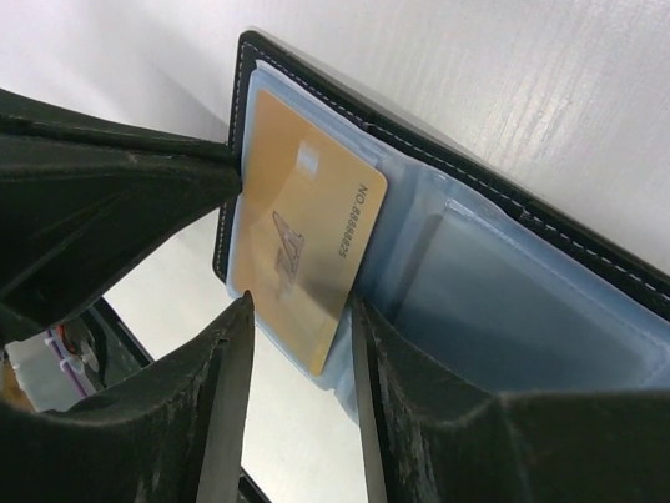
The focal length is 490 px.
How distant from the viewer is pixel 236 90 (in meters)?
0.159

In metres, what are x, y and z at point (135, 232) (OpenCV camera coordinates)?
(-0.066, -0.006, 0.160)

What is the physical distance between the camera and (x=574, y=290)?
0.333ft

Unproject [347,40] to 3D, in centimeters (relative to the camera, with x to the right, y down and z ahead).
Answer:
(0.3, -5.5, 12.6)

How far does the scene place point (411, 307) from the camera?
0.132 metres

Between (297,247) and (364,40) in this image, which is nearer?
(364,40)

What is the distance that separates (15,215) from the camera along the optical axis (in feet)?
0.443

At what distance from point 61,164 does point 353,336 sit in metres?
0.094

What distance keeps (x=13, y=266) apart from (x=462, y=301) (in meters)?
0.129

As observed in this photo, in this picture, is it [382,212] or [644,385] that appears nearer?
[644,385]

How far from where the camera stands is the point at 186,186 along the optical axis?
15.5 cm

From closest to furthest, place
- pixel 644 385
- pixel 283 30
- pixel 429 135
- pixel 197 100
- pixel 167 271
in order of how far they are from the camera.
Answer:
pixel 644 385 < pixel 429 135 < pixel 283 30 < pixel 197 100 < pixel 167 271

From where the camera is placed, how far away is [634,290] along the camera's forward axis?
0.315 feet

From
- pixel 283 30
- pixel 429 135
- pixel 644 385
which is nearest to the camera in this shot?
pixel 644 385

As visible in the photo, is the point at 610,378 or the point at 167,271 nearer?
the point at 610,378

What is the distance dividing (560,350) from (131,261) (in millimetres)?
131

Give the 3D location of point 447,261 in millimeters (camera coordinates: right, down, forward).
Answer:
(27, 2, 119)

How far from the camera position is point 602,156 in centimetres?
9.5

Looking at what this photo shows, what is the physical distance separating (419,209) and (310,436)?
0.133m

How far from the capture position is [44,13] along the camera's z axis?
0.249 meters

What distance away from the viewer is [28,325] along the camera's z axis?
150 mm

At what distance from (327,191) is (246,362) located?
52mm

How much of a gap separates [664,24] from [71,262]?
165mm
